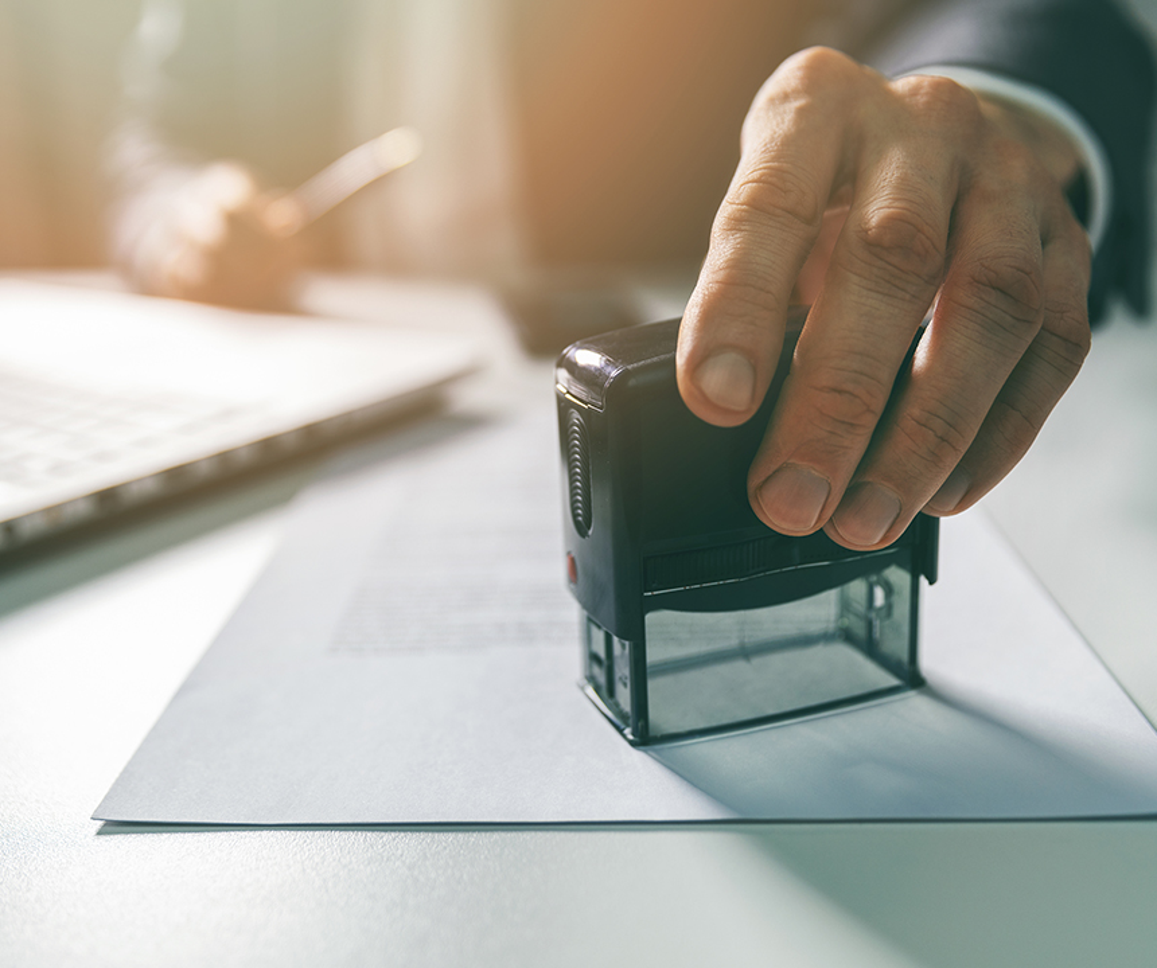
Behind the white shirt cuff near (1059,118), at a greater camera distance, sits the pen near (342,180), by 17 cm.
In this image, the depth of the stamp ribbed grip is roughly 18 cm.
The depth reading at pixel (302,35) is 68 cm.
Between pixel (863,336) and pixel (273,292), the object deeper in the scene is pixel (273,292).
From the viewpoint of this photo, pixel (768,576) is 19 cm away.
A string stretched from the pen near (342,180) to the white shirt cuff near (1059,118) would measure 29 cm.
